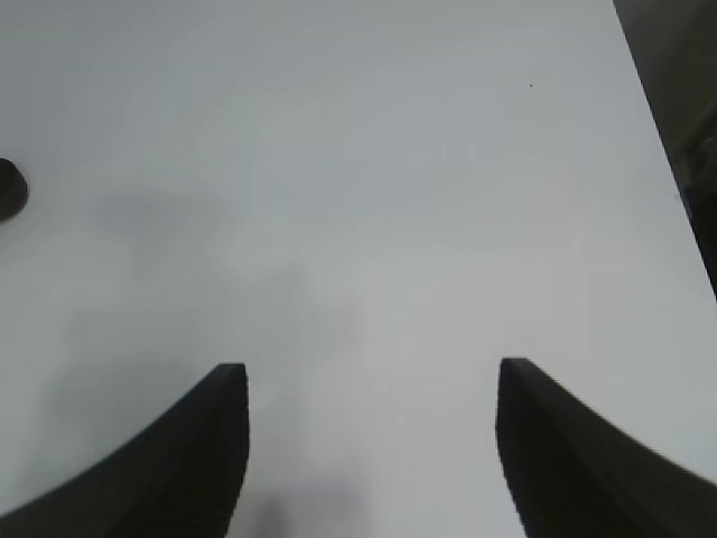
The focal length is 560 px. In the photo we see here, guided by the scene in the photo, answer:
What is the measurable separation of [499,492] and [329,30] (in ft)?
1.354

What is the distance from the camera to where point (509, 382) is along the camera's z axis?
0.359ft

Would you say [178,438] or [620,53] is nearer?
[178,438]

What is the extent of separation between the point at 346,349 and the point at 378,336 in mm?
22

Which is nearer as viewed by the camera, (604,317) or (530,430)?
(530,430)

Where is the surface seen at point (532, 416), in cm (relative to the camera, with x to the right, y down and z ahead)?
(3.0, 2.9, 9.8)

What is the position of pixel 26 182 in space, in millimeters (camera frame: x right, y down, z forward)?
(-245, -50, 417)

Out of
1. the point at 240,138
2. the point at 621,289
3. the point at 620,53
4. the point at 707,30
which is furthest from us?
the point at 707,30

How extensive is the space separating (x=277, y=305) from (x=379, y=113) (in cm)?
19.4

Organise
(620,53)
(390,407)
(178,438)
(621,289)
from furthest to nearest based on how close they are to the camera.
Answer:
(620,53), (621,289), (390,407), (178,438)

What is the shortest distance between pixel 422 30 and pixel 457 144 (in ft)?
0.465

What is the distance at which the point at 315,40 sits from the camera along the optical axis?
51.7 cm

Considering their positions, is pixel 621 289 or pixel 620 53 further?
pixel 620 53

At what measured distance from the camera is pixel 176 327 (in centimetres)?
36.3

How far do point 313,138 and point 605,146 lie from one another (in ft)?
0.787

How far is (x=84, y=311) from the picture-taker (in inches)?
14.43

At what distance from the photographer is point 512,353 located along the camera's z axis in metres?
0.364

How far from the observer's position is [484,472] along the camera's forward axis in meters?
0.325

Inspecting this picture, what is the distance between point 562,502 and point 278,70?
1.519ft

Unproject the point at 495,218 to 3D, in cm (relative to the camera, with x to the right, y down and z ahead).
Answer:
(10.3, -2.4, 42.1)

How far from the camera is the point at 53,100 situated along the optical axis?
461 mm

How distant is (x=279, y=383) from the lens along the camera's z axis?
0.347 meters

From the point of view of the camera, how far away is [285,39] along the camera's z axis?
51.5 cm
